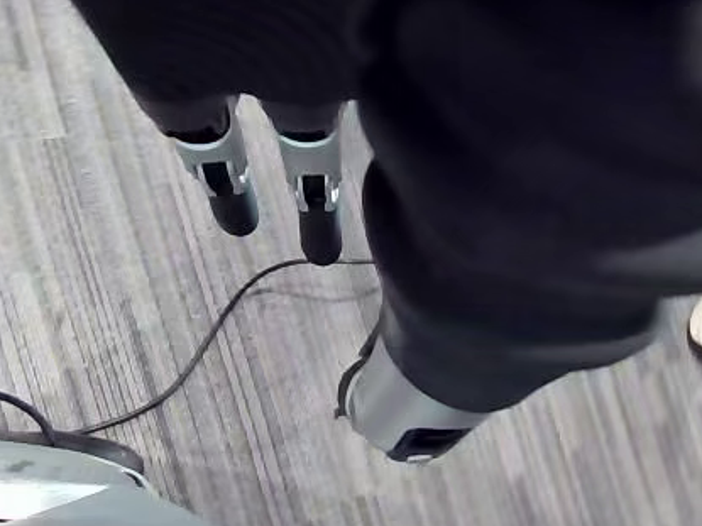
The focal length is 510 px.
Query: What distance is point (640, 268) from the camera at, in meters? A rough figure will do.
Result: 0.07 meters
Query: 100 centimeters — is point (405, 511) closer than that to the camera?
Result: yes
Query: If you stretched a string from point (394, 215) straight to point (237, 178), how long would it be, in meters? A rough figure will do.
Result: 0.11 meters
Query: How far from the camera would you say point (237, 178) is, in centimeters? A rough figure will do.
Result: 17 centimeters
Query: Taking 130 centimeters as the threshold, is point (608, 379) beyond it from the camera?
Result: no
